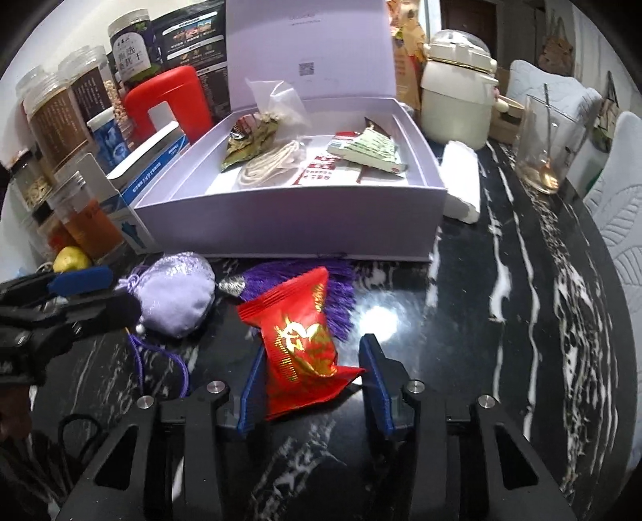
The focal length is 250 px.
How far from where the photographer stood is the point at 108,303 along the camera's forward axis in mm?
85

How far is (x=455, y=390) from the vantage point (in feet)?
0.346

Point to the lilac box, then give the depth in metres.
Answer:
(289, 225), 0.150 metres

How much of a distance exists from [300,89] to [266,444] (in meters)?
0.356

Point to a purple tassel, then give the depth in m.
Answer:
(341, 281), 0.155 m

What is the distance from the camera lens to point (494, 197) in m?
0.194

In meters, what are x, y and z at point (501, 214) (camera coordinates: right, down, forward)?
(0.174, -0.055, 0.179)

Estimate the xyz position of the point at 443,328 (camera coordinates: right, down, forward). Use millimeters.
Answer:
(74, 32, 128)

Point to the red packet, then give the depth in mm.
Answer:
[302,341], 101 mm

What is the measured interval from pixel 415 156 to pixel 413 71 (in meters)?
0.163

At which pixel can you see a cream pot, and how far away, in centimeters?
(458, 96), 18.9 centimeters

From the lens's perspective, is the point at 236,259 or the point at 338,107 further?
the point at 338,107

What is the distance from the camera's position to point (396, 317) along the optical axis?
0.137 metres

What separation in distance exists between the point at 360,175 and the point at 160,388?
9.35 inches

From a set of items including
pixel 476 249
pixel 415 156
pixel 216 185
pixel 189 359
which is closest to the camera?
pixel 189 359

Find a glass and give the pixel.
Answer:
(550,148)

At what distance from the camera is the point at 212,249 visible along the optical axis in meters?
0.178

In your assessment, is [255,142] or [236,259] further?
[255,142]

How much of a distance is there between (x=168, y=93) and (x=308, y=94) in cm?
17.3

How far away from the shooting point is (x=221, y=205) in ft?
0.467

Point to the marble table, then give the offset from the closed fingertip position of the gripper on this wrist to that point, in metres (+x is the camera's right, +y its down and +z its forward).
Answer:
(462, 321), offset (0.087, -0.008, -0.001)

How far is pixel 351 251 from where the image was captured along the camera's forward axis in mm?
162

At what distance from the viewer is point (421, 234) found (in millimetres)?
141
